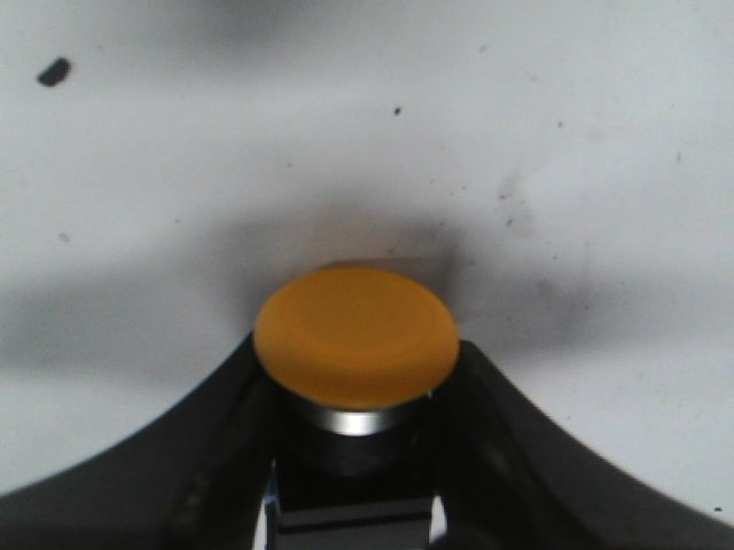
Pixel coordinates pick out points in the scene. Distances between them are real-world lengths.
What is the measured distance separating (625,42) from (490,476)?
85mm

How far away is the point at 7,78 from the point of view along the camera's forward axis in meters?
0.10

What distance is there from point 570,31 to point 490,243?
0.04m

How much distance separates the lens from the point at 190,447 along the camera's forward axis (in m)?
0.07

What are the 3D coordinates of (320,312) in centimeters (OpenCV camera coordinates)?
(-0.9, 1.2, 10.8)

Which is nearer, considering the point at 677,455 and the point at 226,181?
the point at 226,181

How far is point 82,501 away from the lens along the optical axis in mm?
61

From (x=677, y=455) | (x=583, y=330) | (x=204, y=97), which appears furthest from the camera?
(x=677, y=455)

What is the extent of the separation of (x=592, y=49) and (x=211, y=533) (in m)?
0.11

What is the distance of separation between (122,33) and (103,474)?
7.1 centimetres

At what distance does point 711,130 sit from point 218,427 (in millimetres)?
115

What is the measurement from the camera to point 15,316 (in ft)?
0.38

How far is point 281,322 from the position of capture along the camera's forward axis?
0.346 ft

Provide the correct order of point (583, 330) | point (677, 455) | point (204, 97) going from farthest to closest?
point (677, 455), point (583, 330), point (204, 97)

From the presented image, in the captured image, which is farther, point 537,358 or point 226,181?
point 537,358

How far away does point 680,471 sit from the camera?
168 millimetres

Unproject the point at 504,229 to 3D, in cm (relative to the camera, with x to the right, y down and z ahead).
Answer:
(3.0, -0.4, 12.4)

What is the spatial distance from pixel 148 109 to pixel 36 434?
0.263ft

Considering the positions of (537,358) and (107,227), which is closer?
(107,227)

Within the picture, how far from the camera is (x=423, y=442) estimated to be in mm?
113

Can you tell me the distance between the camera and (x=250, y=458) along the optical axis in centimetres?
9.1

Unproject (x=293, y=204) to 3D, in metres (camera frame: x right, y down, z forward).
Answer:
(-0.015, -0.009, 0.115)

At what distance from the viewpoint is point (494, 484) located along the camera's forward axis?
0.08 metres
